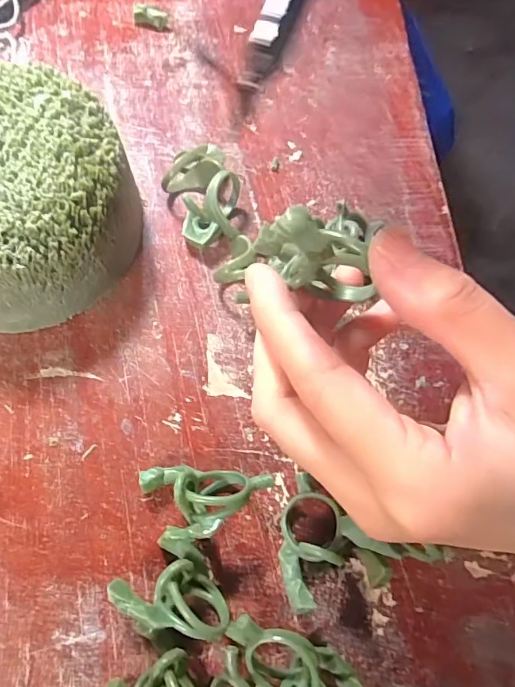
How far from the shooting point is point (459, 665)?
0.170 m

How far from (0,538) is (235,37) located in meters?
0.287

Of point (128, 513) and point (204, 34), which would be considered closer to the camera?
point (128, 513)

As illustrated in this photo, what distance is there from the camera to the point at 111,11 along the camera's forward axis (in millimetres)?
266

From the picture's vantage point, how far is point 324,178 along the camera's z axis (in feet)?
0.809

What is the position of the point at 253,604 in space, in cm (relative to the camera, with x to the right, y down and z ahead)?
(-0.3, 10.2, 16.2)

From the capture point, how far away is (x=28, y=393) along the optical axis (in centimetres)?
17.6

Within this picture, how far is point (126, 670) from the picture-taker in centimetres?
14.4

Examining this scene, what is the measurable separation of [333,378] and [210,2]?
264mm

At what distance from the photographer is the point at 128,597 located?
0.138m

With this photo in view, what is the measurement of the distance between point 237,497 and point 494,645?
0.115 meters

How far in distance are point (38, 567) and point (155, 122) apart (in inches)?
8.86

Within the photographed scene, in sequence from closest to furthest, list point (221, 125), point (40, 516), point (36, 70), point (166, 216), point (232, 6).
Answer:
point (40, 516) → point (36, 70) → point (166, 216) → point (221, 125) → point (232, 6)

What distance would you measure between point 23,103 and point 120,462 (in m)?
0.152

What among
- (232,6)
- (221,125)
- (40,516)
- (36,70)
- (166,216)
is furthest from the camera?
(232,6)

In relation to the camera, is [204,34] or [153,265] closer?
[153,265]

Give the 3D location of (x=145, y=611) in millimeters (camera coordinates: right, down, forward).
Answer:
(-39, 93, 138)

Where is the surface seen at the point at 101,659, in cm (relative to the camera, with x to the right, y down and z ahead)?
(-5.8, 11.9, 14.4)

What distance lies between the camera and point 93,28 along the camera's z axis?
0.855ft

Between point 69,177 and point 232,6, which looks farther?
point 232,6

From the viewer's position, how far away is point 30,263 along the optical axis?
159mm

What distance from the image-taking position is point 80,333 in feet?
0.625

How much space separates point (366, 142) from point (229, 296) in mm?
116
